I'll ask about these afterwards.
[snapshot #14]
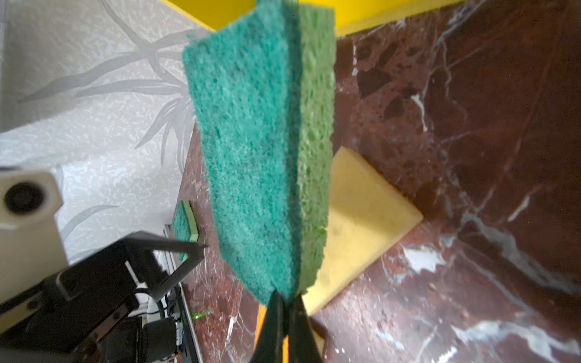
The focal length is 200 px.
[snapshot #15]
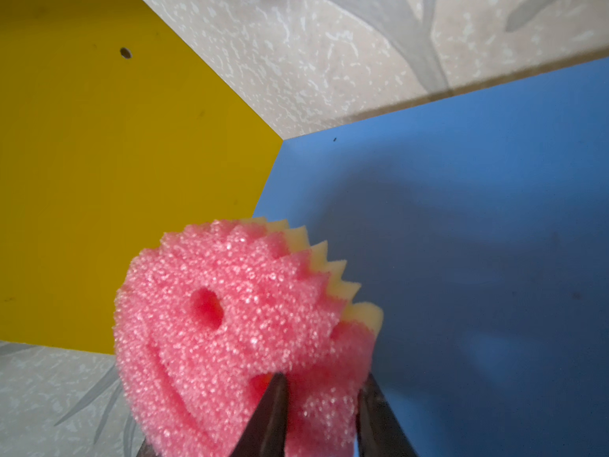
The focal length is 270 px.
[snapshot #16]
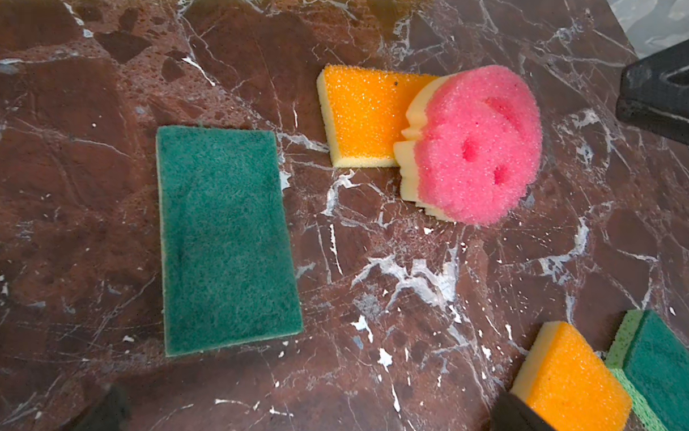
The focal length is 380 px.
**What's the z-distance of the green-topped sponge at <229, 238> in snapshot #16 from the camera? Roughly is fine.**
Its depth is about 21 cm.

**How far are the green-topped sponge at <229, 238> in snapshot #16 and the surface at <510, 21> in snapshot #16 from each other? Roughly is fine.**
That's roughly 41 cm.

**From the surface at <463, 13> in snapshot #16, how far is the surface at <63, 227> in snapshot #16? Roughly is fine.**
Straight line: 41 cm.

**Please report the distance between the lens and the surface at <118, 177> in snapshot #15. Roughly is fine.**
Depth: 17 cm.

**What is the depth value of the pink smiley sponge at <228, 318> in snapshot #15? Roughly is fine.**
Around 9 cm.

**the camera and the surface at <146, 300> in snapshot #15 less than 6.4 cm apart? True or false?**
false

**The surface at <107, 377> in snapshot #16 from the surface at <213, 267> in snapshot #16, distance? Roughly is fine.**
Roughly 7 cm in a straight line.

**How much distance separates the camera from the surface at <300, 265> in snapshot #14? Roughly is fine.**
About 8 cm from the camera.

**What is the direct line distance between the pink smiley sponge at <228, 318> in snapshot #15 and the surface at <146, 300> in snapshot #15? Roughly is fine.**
Roughly 4 cm.

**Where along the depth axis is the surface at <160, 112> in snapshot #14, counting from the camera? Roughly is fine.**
Roughly 54 cm from the viewpoint.

